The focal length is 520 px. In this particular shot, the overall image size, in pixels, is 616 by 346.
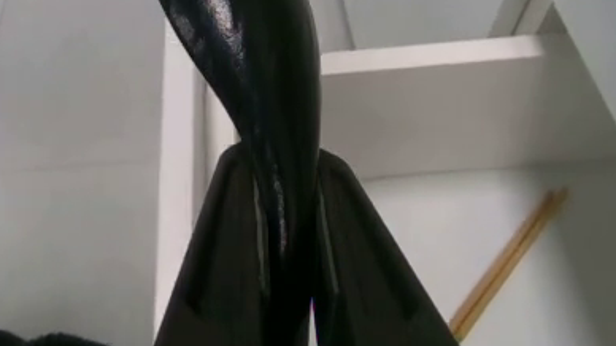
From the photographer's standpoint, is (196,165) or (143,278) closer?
(196,165)

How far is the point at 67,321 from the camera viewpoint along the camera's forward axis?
75.5 centimetres

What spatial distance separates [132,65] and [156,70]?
0.175 ft

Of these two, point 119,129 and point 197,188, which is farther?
point 119,129

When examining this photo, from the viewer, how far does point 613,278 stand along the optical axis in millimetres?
412

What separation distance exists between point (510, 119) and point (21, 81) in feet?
3.198

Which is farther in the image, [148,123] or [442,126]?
[148,123]

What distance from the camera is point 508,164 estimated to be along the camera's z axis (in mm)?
424

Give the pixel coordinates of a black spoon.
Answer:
(245,65)

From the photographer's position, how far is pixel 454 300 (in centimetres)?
40.0

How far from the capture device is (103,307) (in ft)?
2.515

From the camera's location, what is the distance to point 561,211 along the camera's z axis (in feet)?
1.445

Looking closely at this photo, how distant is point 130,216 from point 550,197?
2.095ft

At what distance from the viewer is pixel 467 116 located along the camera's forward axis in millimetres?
362

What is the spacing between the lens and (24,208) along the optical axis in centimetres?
85.8

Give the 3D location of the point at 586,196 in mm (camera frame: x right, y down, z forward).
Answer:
(221, 19, 446)

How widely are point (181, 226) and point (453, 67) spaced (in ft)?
0.611

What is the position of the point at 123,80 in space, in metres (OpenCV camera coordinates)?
(-0.369, -0.185, 0.997)
